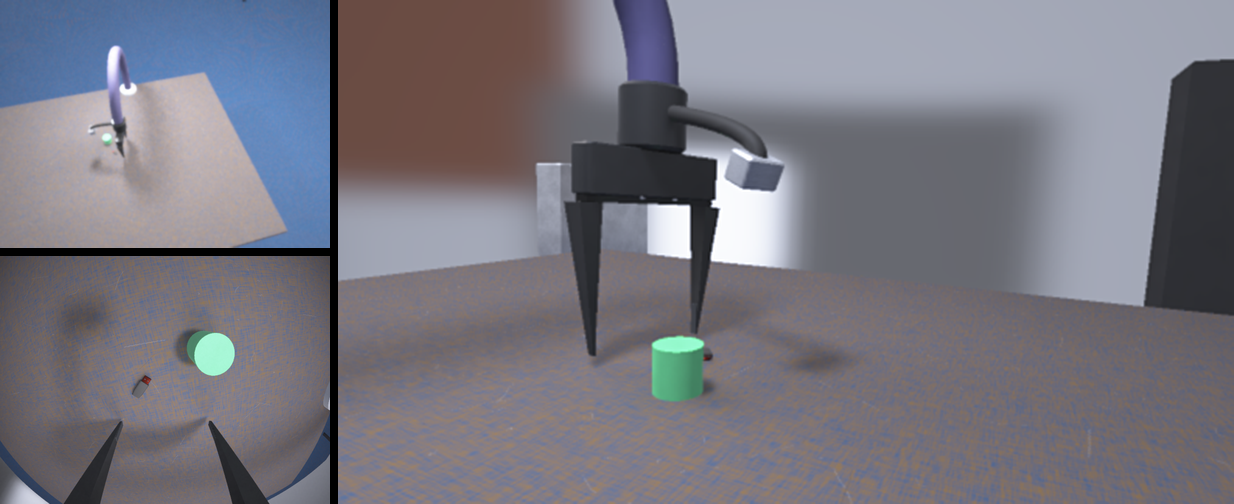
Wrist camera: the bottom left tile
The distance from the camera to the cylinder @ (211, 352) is 11.4 centimetres.
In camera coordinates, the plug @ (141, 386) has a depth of 15.6 centimetres.
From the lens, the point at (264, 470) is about 25.4 centimetres away.
